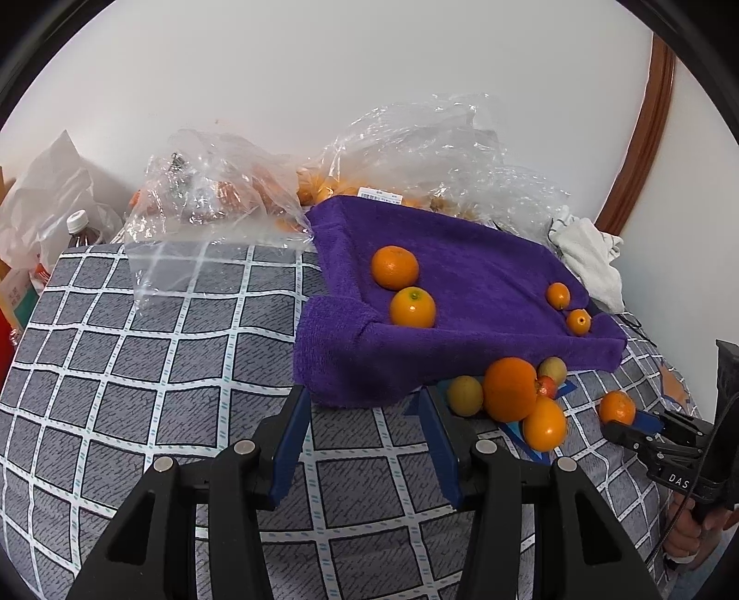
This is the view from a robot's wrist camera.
Input: Tell me how far it is between the spot at pixel (326, 212) and the spot at pixel (330, 500). (in centimeters)
Output: 26.0
Input: Give the depth of the spot at pixel (326, 212) relative to the camera. (in centimeters)
Output: 28.1
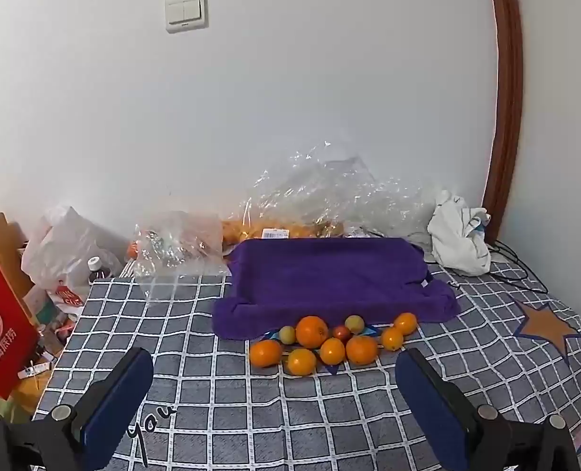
Input: Tell me how far it is between the spot at pixel (273, 119) and the spot at pixel (423, 332). (in centimeters)
Output: 50.5
Input: Give the depth of the spot at pixel (252, 392) relative to the camera. (in centimeters)
Output: 29.9
